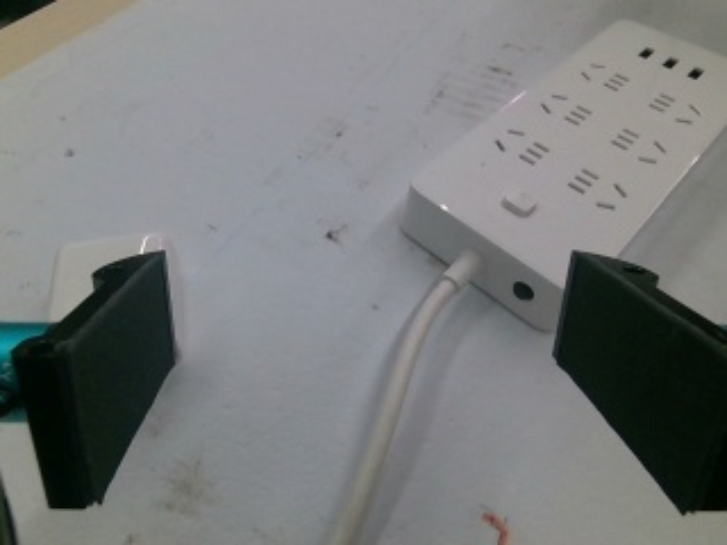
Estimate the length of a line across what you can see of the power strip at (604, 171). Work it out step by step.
Actual size ≈ 8.7 cm
Edges: (517, 98), (653, 211)
Size in pixels = √((653 - 517)² + (211 - 98)²) = 177 px
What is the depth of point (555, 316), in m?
0.196
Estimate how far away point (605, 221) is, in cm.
20.7
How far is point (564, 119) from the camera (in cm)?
24.7
